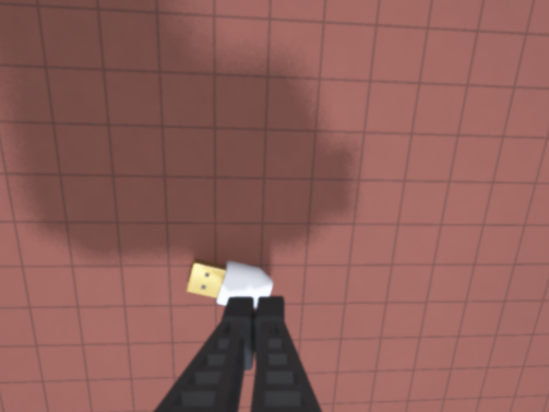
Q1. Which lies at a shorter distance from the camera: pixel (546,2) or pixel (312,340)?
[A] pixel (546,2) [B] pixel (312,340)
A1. A

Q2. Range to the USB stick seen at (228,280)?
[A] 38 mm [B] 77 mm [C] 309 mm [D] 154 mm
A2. D

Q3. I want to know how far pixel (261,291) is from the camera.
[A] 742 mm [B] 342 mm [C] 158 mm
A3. C

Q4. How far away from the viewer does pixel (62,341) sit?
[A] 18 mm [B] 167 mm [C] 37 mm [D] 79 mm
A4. B

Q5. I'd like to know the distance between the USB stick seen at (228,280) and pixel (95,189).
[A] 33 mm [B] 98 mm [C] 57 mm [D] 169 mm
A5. C

